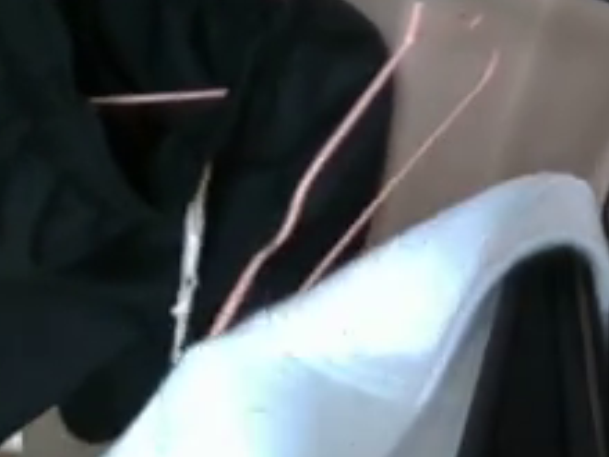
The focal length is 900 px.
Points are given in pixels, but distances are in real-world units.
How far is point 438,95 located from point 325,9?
179mm

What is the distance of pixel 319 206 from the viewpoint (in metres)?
0.763

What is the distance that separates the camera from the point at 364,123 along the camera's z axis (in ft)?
2.455

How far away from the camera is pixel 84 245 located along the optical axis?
661 mm

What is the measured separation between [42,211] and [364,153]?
10.07 inches

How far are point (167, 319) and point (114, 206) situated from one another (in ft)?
0.500

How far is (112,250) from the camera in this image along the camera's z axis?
687mm

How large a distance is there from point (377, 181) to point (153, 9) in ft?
0.739

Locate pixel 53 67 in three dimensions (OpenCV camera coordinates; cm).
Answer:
(-14.8, -9.8, 60.8)

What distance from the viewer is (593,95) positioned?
74.3 cm

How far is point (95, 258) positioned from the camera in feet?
2.251

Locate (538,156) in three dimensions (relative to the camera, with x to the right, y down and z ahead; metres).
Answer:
(0.218, -0.069, 0.812)

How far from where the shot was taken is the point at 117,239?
0.682 m

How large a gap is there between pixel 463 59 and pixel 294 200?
208mm

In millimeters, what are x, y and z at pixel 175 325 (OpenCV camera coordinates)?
(-99, 80, 769)

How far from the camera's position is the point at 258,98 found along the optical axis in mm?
695

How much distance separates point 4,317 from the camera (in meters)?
0.691

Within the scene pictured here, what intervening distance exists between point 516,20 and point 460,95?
99mm
